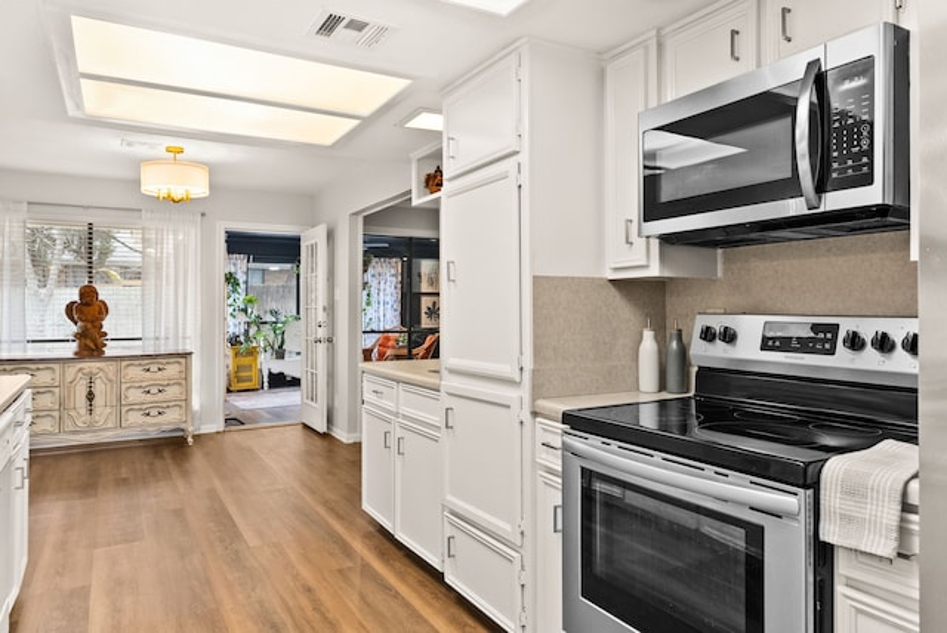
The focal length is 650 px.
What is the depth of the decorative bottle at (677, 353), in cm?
238.5
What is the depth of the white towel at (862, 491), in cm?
127.9
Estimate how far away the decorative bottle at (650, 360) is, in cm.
241.8
